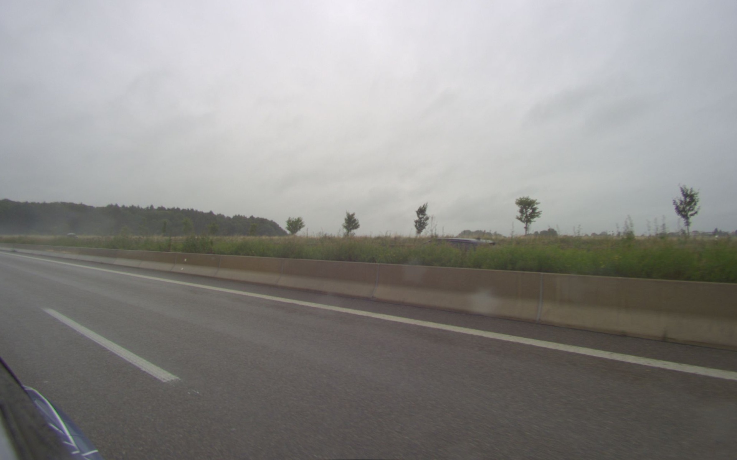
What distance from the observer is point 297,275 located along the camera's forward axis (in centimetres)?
1037

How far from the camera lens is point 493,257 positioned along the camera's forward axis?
290 inches

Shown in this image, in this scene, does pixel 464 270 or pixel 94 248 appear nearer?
pixel 464 270

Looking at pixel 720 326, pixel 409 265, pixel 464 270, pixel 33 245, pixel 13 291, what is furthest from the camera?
pixel 33 245

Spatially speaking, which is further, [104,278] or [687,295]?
[104,278]

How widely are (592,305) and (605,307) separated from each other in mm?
187

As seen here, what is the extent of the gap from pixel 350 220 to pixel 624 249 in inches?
1507

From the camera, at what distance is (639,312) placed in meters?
5.40

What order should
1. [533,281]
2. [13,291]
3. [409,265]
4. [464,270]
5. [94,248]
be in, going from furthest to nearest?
[94,248] > [13,291] > [409,265] > [464,270] > [533,281]

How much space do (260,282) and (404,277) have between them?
505cm

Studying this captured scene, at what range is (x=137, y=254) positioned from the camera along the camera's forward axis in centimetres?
1813

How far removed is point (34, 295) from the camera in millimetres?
9765

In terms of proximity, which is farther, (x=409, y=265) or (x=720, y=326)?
(x=409, y=265)

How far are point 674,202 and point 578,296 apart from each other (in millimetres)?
25025

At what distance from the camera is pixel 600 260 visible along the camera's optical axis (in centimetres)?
596

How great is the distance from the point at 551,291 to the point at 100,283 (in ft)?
43.1

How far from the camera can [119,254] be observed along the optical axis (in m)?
19.7

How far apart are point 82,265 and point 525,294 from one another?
23155mm

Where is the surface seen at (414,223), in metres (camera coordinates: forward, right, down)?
(37.64, 5.09, -0.51)

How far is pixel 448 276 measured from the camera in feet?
24.3

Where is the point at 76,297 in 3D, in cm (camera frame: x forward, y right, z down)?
(945, -705, 165)

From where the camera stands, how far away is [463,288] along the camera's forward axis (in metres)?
7.20

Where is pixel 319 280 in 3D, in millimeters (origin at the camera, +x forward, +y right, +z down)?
(9781, -1116, 1291)
